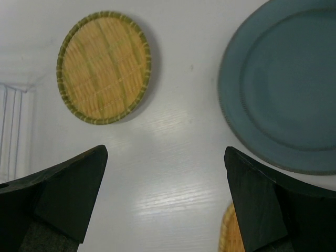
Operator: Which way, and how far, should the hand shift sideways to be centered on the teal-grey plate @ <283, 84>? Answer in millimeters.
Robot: Approximately 144 millimeters right.
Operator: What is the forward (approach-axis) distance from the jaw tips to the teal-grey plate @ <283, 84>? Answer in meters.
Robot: 0.122 meters ahead.
